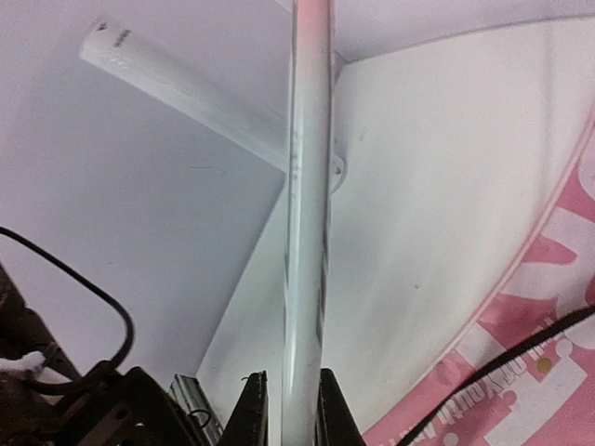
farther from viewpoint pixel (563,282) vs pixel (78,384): Pixel (563,282).
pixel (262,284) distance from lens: 51.8 cm.
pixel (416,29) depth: 44.6 cm.
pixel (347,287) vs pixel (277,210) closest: Pixel (347,287).
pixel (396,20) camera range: 45.1 cm.
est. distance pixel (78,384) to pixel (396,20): 61.2 cm.
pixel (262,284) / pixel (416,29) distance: 50.8 cm.
